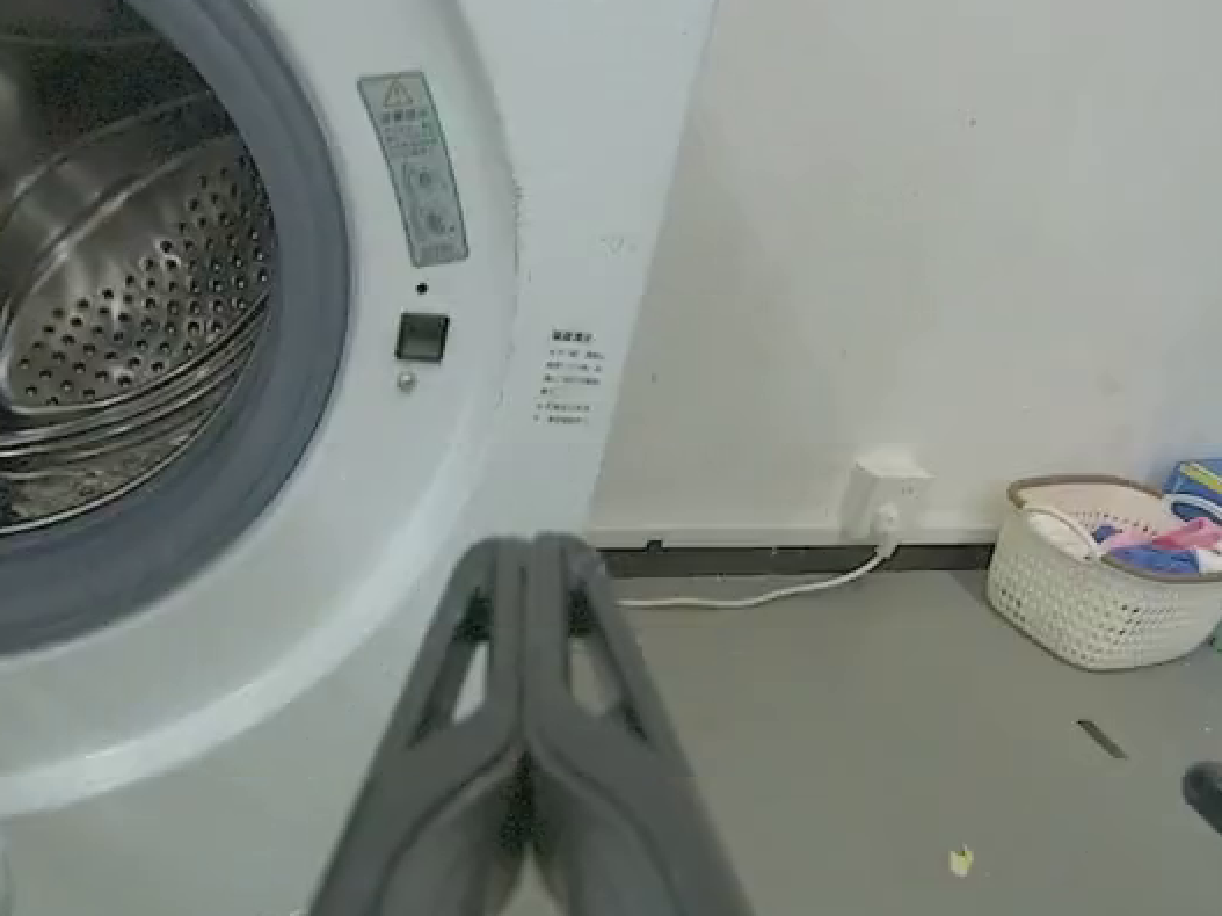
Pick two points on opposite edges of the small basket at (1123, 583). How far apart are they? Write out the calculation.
Actual size: about 28.1 cm
Endpoints: (1002, 521), (1216, 631)
Apparent size = sqrt((1216 - 1002)^2 + (631 - 521)^2) = 241 px
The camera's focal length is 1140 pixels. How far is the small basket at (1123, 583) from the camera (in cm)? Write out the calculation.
Distance from the camera = focal length * actual size / apparent size = 1140 * 28.1 / 241 = 132.9 cm
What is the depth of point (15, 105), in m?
0.726
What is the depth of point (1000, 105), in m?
1.143
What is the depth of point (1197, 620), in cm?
132.7
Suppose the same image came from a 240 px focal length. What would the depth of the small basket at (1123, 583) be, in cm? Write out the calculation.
Distance from the camera = focal length * actual size / apparent size = 240 * 28.1 / 241 = 28.0 cm
